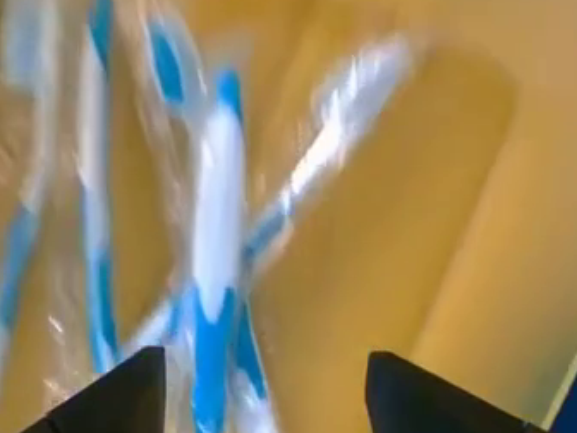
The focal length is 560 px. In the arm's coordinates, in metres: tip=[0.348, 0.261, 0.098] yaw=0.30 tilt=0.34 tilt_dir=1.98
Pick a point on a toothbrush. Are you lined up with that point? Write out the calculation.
Toothbrush: at (100, 24)
Going straight down, the gripper lands at: (260, 342)
Error right in the image ≈ -0.048 m
Error up in the image ≈ 0.096 m
Image right, in the arm's axes = (cos(yaw), sin(yaw)) = (cos(0.30), sin(0.30)) = (0.955, 0.296)
Image up, in the arm's axes = (-sin(yaw), cos(yaw)) = (-0.296, 0.955)
Move = error right × image right + error up × image up = -0.048 × (0.955, 0.296) + 0.096 × (-0.296, 0.955) = (-0.074, 0.077) m
Target = tip + move = (0.348, 0.261) + (-0.074, 0.077) = (0.274, 0.338) m
Distance to move = √((-0.074)² + 0.077²) = 0.107 m
Lined up (within 0.02 m)? 0.107 ≥ 0.02, so no
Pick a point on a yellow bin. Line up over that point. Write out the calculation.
Yellow bin: at (488, 207)
Going straight down, the gripper lands at: (260, 342)
Error right in the image ≈ 0.077 m
Error up in the image ≈ 0.045 m
Image right, in the arm's axes = (cos(yaw), sin(yaw)) = (cos(0.30), sin(0.30)) = (0.955, 0.296)
Image up, in the arm's axes = (-sin(yaw), cos(yaw)) = (-0.296, 0.955)
Move = error right × image right + error up × image up = 0.077 × (0.955, 0.296) + 0.045 × (-0.296, 0.955) = (0.060, 0.066) m
Target = tip + move = (0.348, 0.261) + (0.060, 0.066) = (0.408, 0.327) m
Distance to move = √(0.060² + 0.066²) = 0.089 m
Lined up before the move (within 0.02 m)? 0.089 ≥ 0.02, so no
